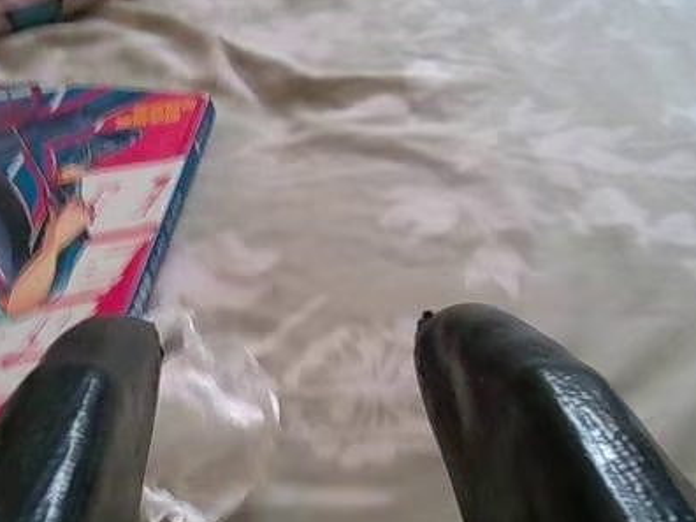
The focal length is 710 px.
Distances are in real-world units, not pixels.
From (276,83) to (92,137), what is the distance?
4.20 inches

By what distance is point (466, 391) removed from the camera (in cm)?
8.8

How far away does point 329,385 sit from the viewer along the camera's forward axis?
0.232 m

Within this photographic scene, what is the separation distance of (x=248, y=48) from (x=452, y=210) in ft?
0.521

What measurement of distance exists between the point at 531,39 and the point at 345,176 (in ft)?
0.571

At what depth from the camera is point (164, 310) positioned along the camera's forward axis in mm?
248

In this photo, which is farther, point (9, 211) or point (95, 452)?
point (9, 211)

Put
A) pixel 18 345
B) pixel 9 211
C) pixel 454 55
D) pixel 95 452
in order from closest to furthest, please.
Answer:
1. pixel 95 452
2. pixel 18 345
3. pixel 9 211
4. pixel 454 55

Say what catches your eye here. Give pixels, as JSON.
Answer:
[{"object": "small clear plastic scrap", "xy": [211, 427]}]

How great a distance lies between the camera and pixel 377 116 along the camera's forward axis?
13.97 inches

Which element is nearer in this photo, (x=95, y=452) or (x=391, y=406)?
(x=95, y=452)

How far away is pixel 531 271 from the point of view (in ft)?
0.923

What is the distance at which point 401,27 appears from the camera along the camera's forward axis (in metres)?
0.428

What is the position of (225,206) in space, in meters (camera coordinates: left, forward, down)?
(0.053, 0.298, -0.023)

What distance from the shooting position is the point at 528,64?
40.3cm

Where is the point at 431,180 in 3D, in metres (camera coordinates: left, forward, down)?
(-0.036, 0.320, -0.035)

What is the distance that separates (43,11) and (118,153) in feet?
0.514

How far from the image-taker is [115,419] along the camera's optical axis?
0.217ft
